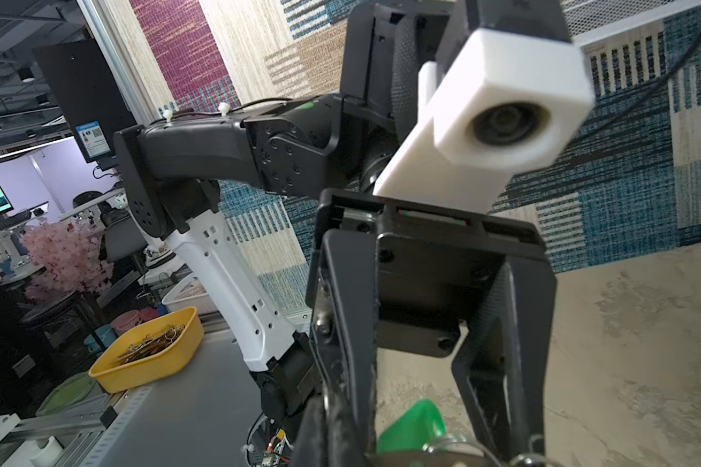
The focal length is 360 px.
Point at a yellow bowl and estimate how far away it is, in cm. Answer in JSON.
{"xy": [117, 376], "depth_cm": 78.8}
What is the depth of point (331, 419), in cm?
8.1
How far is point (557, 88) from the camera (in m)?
0.10
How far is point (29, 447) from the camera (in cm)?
73.0
